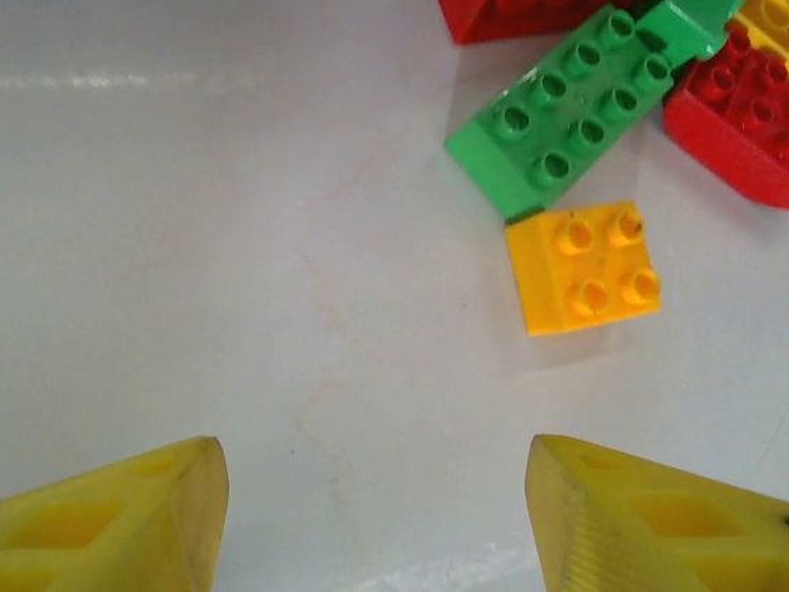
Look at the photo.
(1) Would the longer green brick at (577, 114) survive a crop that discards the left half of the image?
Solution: yes
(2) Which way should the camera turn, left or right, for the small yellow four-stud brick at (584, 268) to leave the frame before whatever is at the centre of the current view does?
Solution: left
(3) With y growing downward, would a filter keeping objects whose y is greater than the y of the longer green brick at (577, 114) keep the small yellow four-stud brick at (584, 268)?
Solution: yes
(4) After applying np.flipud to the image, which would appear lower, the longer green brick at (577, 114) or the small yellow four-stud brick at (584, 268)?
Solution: the longer green brick
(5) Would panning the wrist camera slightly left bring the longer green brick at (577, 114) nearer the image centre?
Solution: no
